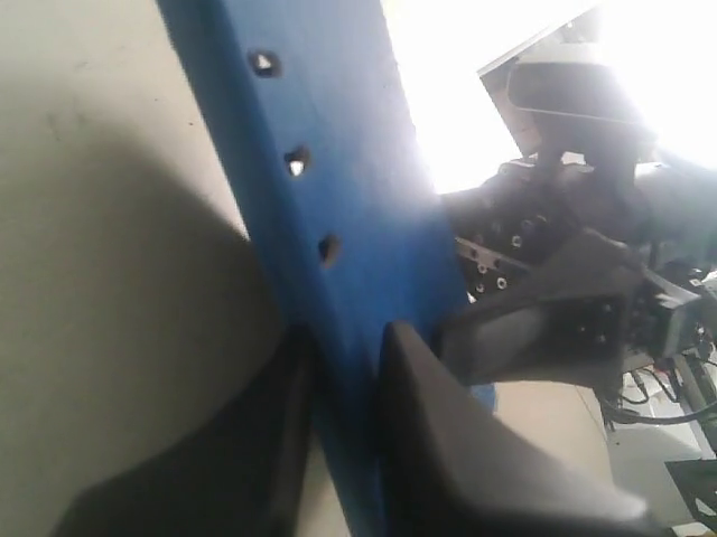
Along the viewing direction, how far away is the surface at (100, 407), in centimeters?
Answer: 16.0 centimetres
What's the z-distance of the surface at (520, 387) from the camera, in centimeters?
Answer: 50.6 centimetres
Distance of the surface at (100, 407) relative to the surface at (31, 317), in centimeters?
Answer: 3.2 centimetres
Which one is deeper in the image, the surface at (102, 414) or the surface at (701, 480)?
Answer: the surface at (701, 480)
